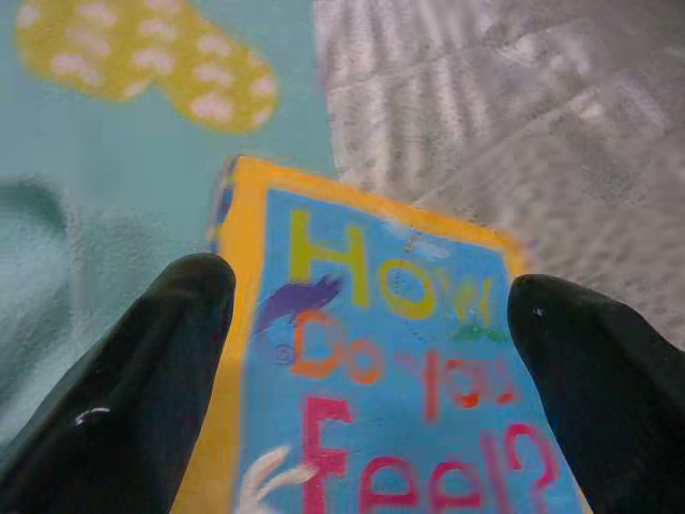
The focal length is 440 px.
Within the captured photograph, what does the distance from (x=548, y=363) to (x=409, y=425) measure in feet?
0.245

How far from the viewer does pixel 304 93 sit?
9.63 inches

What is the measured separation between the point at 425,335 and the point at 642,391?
11.2 centimetres

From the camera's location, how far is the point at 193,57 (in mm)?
228

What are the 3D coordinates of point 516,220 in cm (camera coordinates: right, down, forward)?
(10.0, -2.0, 25.7)

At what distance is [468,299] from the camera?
19.3 cm

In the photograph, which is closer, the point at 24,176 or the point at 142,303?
the point at 142,303

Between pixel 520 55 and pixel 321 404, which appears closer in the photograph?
pixel 321 404

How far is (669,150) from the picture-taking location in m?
0.396

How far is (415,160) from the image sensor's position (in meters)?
0.255

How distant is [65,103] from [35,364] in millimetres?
122

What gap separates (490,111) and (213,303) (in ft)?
0.952

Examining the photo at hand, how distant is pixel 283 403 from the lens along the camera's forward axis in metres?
0.137

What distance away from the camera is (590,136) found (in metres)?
0.356

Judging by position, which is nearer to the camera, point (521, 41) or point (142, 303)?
point (142, 303)

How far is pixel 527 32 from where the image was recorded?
0.436 metres

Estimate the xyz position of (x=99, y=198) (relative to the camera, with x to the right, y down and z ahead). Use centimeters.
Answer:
(-8.9, -2.0, 15.5)
